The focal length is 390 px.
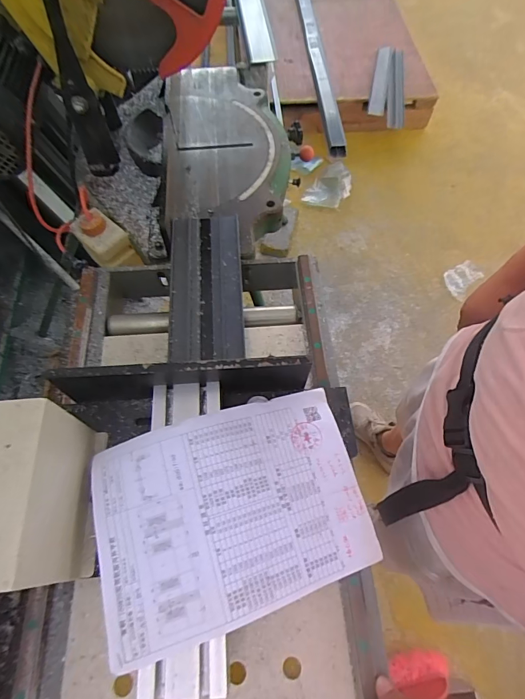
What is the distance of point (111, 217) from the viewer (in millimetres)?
693

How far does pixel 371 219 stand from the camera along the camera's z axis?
175.4 cm

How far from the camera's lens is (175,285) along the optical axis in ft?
1.954

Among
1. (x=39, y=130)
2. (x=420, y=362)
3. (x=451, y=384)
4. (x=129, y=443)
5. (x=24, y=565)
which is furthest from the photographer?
(x=420, y=362)

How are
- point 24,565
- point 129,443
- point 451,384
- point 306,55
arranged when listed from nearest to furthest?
1. point 24,565
2. point 451,384
3. point 129,443
4. point 306,55

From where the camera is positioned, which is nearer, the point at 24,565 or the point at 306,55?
the point at 24,565

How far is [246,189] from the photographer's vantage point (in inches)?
28.86

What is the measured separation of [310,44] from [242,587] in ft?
8.246

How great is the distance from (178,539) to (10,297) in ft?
4.176

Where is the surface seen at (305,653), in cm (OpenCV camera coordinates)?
(4.8, 33.5, 43.2)

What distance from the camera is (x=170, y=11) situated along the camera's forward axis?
56.6 centimetres

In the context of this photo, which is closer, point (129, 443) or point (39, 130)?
point (129, 443)

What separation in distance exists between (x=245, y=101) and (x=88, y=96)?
0.361 m

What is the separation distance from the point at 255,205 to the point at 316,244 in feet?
3.429

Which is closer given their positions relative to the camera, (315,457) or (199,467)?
(199,467)

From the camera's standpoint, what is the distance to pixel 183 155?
76.6 cm

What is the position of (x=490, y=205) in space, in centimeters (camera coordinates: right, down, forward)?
(106.6, -67.5, 183.2)

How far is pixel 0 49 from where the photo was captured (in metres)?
0.587

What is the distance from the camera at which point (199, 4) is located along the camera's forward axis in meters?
0.567

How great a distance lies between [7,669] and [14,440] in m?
1.077

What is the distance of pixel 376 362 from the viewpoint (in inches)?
57.12

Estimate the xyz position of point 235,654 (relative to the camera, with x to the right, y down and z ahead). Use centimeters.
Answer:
(-2.9, 33.5, 43.0)

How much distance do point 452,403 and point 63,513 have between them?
0.391 m
